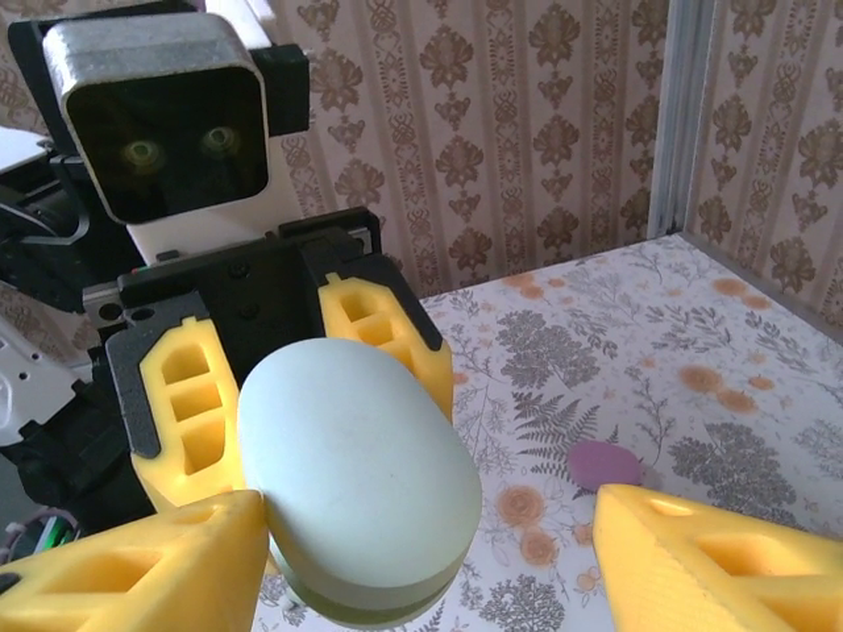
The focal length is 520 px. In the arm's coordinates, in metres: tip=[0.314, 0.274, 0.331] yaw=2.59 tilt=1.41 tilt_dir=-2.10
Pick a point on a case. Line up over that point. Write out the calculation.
Case: at (356, 474)
Where the gripper would land: (431, 511)
Gap right in the image ≈ -0.013 m
Gap up in the image ≈ 0.004 m
Image right, in the arm's axes = (cos(yaw), sin(yaw)) = (cos(2.59), sin(2.59)) = (-0.852, 0.524)
Image up, in the arm's axes = (-sin(yaw), cos(yaw)) = (-0.524, -0.852)
Move = gap right * image right + gap up * image up = -0.013 * (-0.852, 0.524) + 0.004 * (-0.524, -0.852) = (0.009, -0.010) m
Goal = tip + move = (0.314, 0.274) + (0.009, -0.010) = (0.323, 0.264) m
Length of the move = sqrt(0.009^2 + (-0.010)^2) = 0.013 m
Lined up before moving (within 0.02 m)? 0.013 < 0.02, so yes
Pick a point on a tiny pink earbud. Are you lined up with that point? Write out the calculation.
Tiny pink earbud: at (603, 464)
Where the gripper would land: (431, 511)
Gap right in the image ≈ 0.114 m
Gap up in the image ≈ 0.230 m
Image right, in the arm's axes = (cos(yaw), sin(yaw)) = (cos(2.59), sin(2.59)) = (-0.852, 0.524)
Image up, in the arm's axes = (-sin(yaw), cos(yaw)) = (-0.524, -0.852)
Move = gap right * image right + gap up * image up = 0.114 * (-0.852, 0.524) + 0.230 * (-0.524, -0.852) = (-0.218, -0.136) m
Goal = tip + move = (0.314, 0.274) + (-0.218, -0.136) = (0.096, 0.138) m
Length of the move = sqrt((-0.218)^2 + (-0.136)^2) = 0.257 m
Lined up (within 0.02 m)? 0.257 >= 0.02, so no
